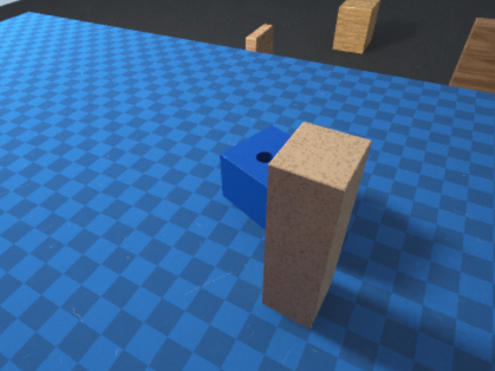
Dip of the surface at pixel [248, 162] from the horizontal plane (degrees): 0
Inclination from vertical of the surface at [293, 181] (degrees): 0
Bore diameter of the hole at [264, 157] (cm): 2
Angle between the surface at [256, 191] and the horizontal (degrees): 90
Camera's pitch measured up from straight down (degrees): 47
